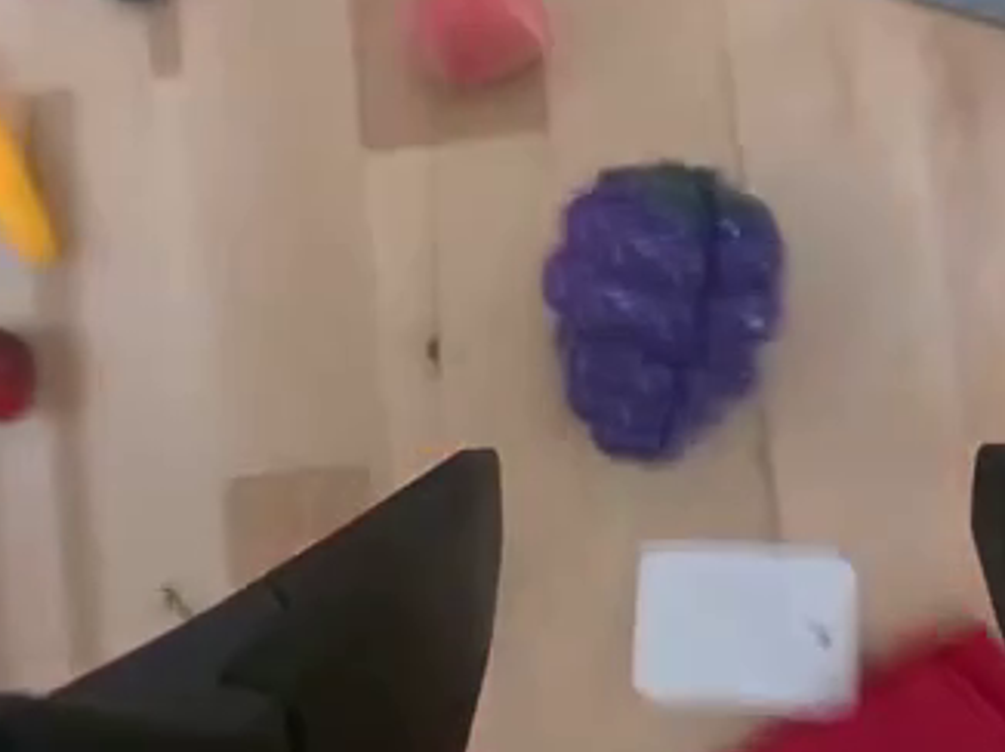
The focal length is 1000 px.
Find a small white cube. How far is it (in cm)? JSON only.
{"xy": [741, 630], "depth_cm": 22.5}
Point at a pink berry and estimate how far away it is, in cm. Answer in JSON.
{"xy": [476, 13], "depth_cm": 21.3}
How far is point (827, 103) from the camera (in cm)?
23.0
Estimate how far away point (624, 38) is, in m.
0.23
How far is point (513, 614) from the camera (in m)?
0.23
